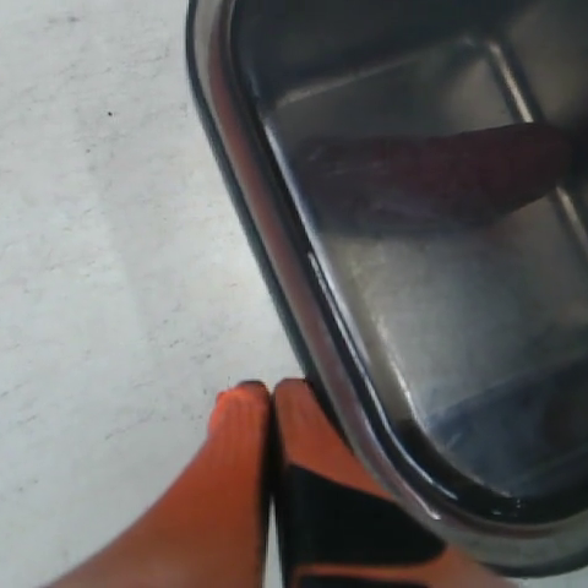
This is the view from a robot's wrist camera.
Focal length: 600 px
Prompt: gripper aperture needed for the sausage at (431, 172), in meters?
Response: Around 0.030 m

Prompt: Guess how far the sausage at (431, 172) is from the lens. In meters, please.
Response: Around 0.184 m

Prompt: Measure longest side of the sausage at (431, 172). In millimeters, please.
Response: Around 85 mm

